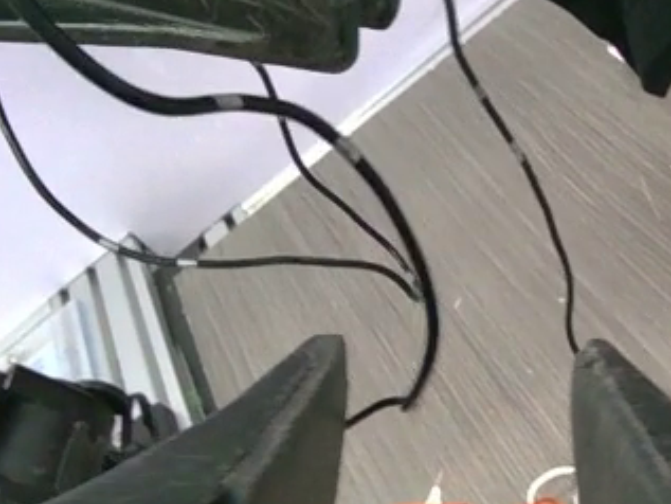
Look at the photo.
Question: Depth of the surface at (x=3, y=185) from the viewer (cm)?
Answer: 75.6 centimeters

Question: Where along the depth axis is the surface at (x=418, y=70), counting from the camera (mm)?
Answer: 721 millimeters

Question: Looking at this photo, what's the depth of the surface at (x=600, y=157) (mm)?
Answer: 545 millimeters

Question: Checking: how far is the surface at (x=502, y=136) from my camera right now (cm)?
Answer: 61.1 centimeters

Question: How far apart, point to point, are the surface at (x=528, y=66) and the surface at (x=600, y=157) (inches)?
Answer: 4.8 inches

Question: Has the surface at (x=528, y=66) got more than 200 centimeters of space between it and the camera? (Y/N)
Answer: N

